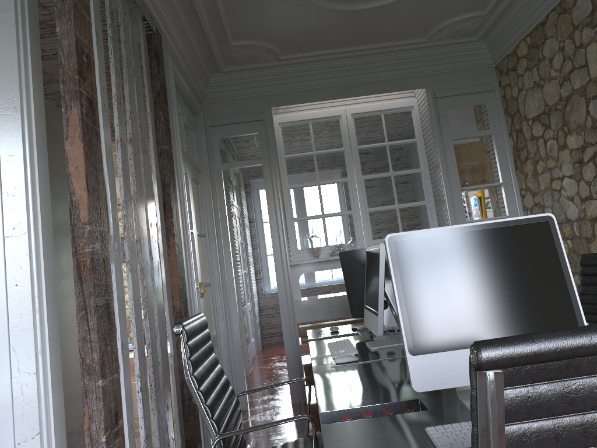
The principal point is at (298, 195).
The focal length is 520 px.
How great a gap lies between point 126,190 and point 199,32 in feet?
6.38

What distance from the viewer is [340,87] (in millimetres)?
4879

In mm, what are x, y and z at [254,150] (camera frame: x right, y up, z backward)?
(-412, 420, -4835)

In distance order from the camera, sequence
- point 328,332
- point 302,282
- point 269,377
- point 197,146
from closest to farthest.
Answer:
point 328,332
point 197,146
point 269,377
point 302,282

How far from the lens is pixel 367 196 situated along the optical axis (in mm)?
5096

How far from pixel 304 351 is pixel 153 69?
497 centimetres

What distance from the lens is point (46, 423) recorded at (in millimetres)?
1979

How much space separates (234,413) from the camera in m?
1.99

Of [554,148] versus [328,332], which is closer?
[328,332]

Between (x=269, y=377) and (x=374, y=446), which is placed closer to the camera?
(x=374, y=446)

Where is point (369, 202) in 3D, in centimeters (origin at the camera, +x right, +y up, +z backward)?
(70, -7, -509)

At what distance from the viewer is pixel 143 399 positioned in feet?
7.42

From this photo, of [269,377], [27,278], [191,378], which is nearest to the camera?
[191,378]

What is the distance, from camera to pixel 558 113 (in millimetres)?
3910

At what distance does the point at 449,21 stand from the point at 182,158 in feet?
8.15

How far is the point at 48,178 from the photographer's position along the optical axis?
2216mm

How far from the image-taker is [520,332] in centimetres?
135

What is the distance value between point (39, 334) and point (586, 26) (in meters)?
3.65

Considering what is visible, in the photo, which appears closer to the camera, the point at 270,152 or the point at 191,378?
the point at 191,378

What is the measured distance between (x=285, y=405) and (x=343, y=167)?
227 cm

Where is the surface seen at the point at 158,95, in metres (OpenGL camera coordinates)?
(-0.86, 0.61, -3.19)

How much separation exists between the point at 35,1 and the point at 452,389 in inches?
91.3

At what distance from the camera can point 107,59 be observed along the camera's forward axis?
4133mm
